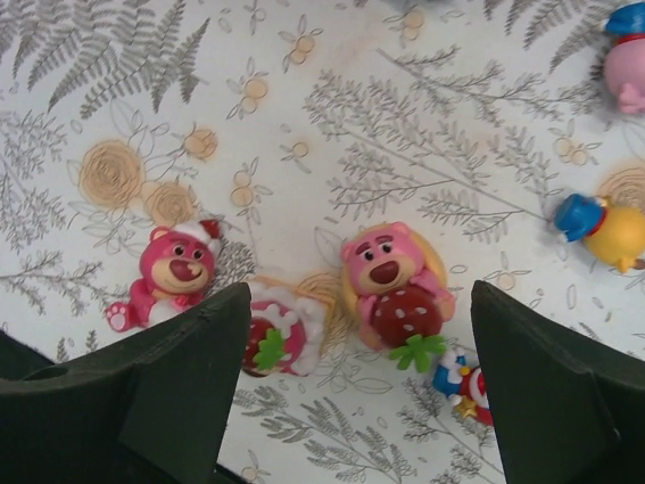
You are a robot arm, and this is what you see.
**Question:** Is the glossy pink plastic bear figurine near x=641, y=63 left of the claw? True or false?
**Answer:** false

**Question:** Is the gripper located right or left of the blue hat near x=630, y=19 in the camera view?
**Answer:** left

